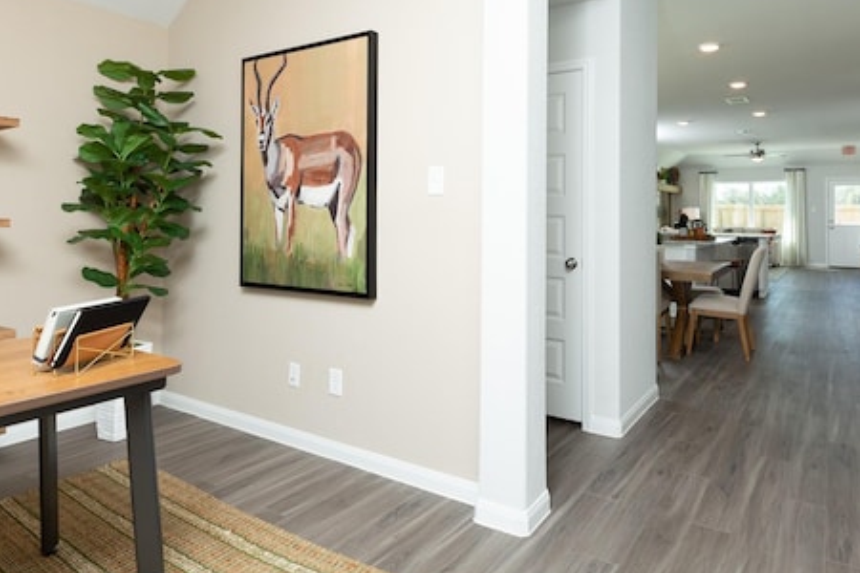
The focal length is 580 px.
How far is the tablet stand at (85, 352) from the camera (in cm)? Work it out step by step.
Edge pixels: (34, 367), (132, 334)
Physical size ≈ 27.7 cm
Size in pixels = √((132 - 34)² + (367 - 334)²) = 103 px
Distance from the camera = focal length × physical size / size in pixels = 580 × 27.7 / 103 = 156.0 cm
